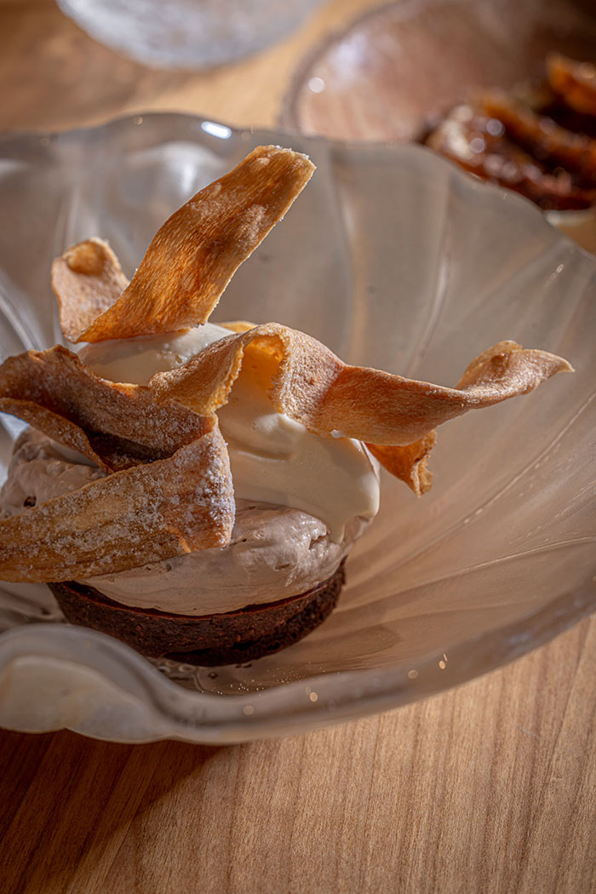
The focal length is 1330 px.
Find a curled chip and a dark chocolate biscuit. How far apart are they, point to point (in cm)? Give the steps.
Curled chip: pixel (349, 387), depth ≈ 29.8 cm
Dark chocolate biscuit: pixel (203, 628), depth ≈ 30.9 cm
Difference in the image plane ≈ 6.5 cm
Depth difference = 30.9 − 29.8 = 1.1 cm
Distance = √(difference in the image plane² + depth difference²) = √(6.5² + 1.1²) = 6.6 cm
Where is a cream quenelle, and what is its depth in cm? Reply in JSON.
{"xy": [258, 432], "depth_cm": 29.8}
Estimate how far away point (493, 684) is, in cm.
33.3
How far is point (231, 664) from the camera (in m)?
0.323
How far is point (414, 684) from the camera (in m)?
0.258
